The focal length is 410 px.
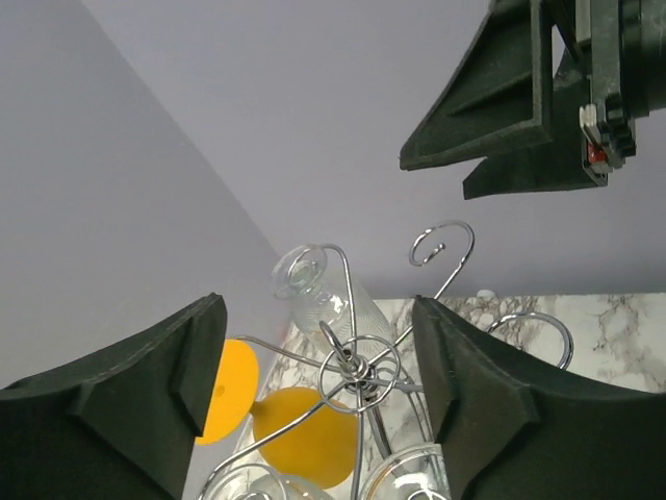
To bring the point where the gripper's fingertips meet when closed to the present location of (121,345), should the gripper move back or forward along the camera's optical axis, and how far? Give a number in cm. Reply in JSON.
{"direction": "back", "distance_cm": 5.2}

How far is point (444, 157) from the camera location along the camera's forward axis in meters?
0.20

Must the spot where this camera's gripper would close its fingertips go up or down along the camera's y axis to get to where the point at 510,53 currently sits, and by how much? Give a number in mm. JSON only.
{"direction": "up", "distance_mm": 110}

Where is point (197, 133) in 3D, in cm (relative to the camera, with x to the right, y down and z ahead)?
(-21.7, -18.9, 63.4)

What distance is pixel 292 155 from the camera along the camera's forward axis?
1.993 feet

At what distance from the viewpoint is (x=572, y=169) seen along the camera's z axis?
0.25 meters

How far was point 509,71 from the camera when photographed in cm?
18.2

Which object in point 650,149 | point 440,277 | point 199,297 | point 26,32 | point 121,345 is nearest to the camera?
point 121,345

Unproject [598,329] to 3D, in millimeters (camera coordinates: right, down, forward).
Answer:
(348, 99, 535)

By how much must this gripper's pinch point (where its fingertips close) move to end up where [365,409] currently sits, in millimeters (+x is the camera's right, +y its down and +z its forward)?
(25, 75, 98)

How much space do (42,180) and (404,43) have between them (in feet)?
1.44

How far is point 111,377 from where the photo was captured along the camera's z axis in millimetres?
76

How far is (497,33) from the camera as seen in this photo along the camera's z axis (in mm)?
186

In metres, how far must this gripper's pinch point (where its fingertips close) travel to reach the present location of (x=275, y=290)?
0.19

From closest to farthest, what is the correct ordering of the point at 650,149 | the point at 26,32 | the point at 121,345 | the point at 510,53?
the point at 121,345, the point at 510,53, the point at 650,149, the point at 26,32

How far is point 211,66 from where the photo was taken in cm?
53.5

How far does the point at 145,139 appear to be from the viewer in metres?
0.58

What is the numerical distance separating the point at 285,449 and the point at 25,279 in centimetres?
35.3

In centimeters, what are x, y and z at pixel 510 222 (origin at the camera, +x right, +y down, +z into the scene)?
(24.2, -4.6, 56.6)

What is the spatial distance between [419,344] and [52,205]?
502 mm

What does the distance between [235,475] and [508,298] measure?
50.8 centimetres

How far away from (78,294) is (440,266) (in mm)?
525

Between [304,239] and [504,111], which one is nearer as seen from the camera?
[504,111]

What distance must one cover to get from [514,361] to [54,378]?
0.09 meters

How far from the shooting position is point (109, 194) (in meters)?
0.54

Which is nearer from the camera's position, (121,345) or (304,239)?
(121,345)

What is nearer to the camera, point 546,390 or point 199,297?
point 546,390
